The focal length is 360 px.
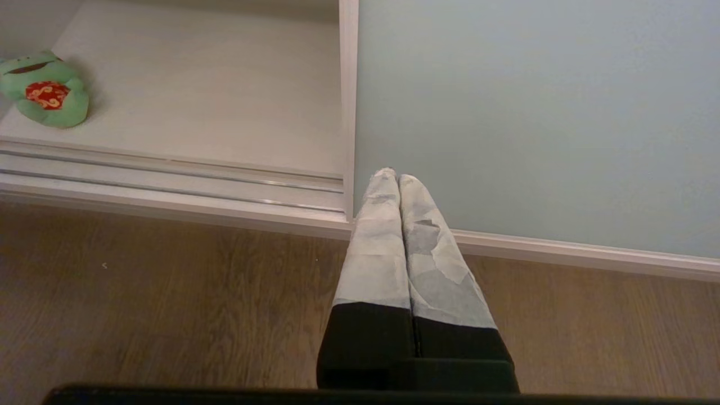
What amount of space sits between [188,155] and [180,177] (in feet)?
0.159

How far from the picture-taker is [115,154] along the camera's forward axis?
2.388ft

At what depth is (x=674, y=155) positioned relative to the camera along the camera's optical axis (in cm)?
44.0

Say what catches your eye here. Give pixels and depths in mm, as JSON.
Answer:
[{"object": "sliding wardrobe door", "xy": [535, 112], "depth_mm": 389}]

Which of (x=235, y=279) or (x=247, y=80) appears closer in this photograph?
(x=235, y=279)

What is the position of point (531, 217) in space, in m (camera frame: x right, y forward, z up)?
(0.279, 0.599, -0.023)

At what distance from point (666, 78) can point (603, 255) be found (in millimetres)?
450

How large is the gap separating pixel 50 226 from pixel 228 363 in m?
0.470

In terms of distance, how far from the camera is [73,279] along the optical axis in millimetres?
690

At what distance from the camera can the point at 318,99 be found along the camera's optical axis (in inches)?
31.68

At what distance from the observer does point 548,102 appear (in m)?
0.375

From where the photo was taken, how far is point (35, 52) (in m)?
0.789

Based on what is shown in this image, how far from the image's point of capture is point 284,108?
0.788m

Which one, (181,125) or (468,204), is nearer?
(468,204)

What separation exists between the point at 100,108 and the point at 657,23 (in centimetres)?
92.6

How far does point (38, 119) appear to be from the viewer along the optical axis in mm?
695

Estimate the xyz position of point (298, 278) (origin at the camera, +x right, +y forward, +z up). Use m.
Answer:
(-0.126, 0.712, -0.147)

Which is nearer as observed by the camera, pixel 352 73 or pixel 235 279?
pixel 352 73
